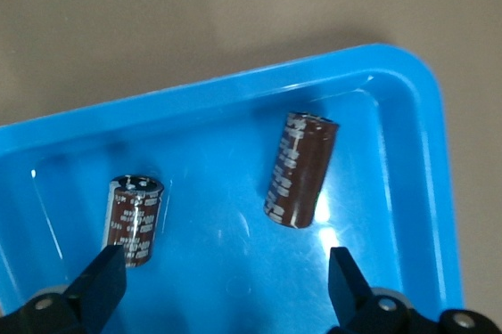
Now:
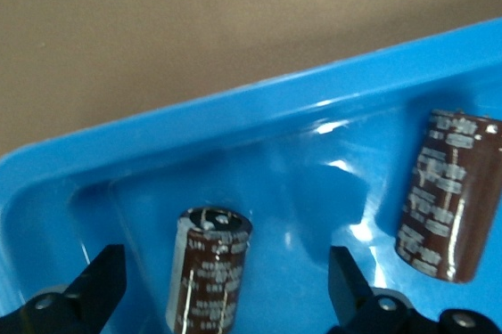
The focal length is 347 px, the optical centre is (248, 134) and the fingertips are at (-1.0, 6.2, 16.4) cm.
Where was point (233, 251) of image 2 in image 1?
[146, 203]
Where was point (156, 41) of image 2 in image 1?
[99, 53]
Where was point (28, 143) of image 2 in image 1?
[0, 125]
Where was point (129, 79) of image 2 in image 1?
[78, 80]
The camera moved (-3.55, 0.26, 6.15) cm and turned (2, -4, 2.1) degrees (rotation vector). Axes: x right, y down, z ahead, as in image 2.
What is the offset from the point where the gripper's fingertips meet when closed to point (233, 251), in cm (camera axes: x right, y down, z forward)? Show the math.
In image 1: (146, 203)
Lens distortion: small
Corrected for the turn = (146, 203) rotated by (-2, 4, -2.1) degrees = (174, 218)
Shift in x = 174 − 233 = -59 px
Pixels from centre = 174 − 248 = -74 px
Depth = (focal length × move right − pixels from centre × move ahead) ÷ shift = (347 × (-3.55) − (-74) × 6.15) ÷ (-59) = (-1231.85 − (-455.1)) ÷ (-59) = -776.75 ÷ (-59) = 13.2 cm
Right of the camera = (x − centre x) × depth ÷ focal length = (233 − 248) × 13.2 ÷ 347 = -0.6 cm
Down from the camera = (y − centre y) × depth ÷ focal length = (251 − 134) × 13.2 ÷ 347 = 4.5 cm
Offset = (right, down, depth) − fingertips = (-0.6, 4.5, 13.2) − (-1.0, 6.2, 16.4) = (0.4, -1.7, -3.2) cm
Between the fingers? no
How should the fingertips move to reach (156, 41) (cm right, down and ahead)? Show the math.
In image 1: (99, 53)
Lens distortion: small
Corrected for the turn = (99, 53) rotated by (-2, 4, -2.1) degrees = (125, 73)
Shift in y = 73 − 41 = 32 px
Pixels from centre = 73 − 134 = -61 px
Depth = (focal length × move down − pixels from centre × move ahead) ÷ shift = (347 × 0.26 − (-61) × 6.15) ÷ 32 = (90.22 − (-375.15)) ÷ 32 = 465.37 ÷ 32 = 14.5 cm
Right of the camera = (x − centre x) × depth ÷ focal length = (156 − 248) × 14.5 ÷ 347 = -3.8 cm
Down from the camera = (y − centre y) × depth ÷ focal length = (41 − 134) × 14.5 ÷ 347 = -3.9 cm
Offset = (right, down, depth) − fingertips = (-3.8, -3.9, 14.5) − (-1.0, 6.2, 16.4) = (-2.8, -10.1, -1.9) cm
Between the fingers? no
